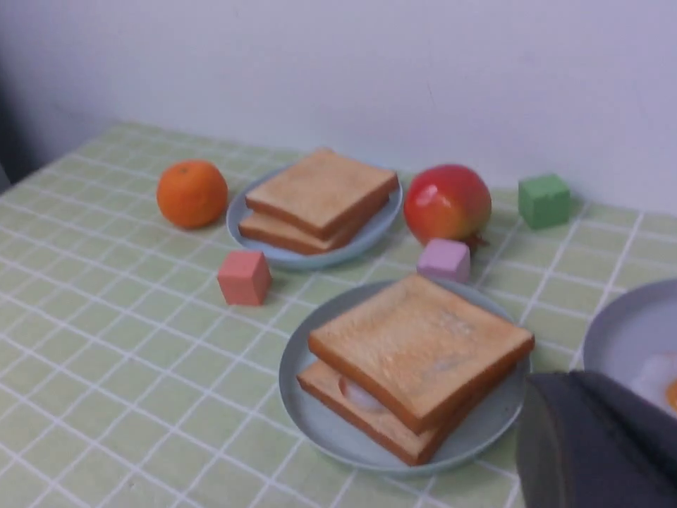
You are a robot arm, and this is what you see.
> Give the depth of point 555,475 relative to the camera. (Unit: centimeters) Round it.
8
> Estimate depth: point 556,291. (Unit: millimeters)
543
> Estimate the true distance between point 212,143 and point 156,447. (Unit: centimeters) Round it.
52
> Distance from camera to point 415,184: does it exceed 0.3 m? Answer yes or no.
Yes
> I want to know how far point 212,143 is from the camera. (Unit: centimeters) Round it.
89
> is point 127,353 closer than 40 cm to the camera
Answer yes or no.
No
